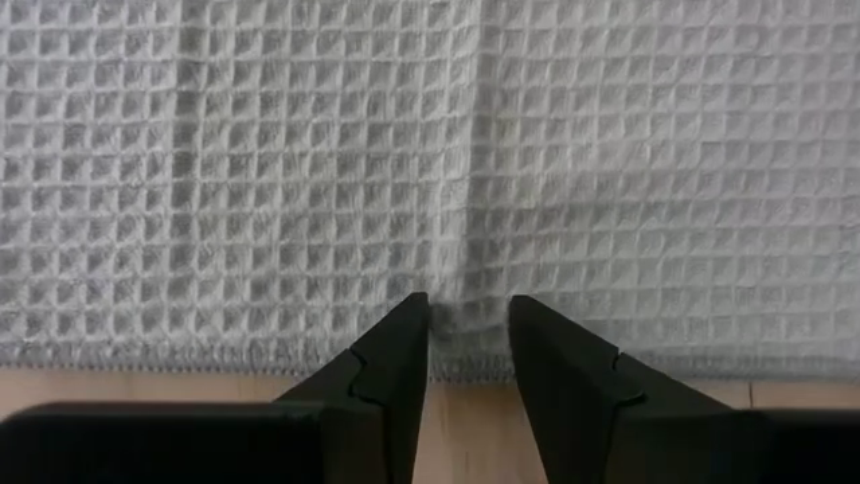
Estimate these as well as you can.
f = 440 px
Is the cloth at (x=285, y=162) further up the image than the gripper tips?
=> yes
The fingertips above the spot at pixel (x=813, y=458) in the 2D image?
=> yes
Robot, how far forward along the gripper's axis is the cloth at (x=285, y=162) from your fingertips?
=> 1.2 centimetres
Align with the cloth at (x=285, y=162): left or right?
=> left
